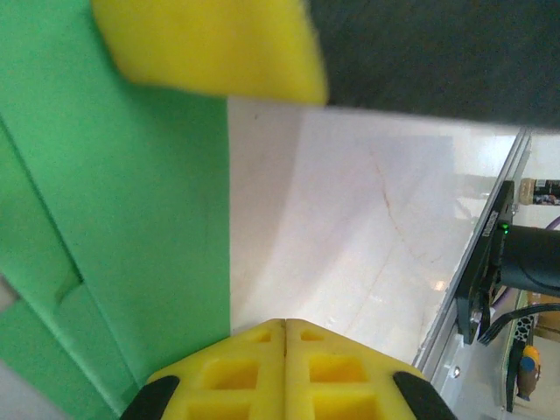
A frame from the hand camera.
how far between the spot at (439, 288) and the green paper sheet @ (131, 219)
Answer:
22.9 cm
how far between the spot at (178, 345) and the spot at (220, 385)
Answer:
1.3 cm
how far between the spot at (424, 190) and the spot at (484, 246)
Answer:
17.1 cm
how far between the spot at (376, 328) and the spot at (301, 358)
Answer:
10.6 cm
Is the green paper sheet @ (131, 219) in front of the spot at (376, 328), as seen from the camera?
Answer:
Yes
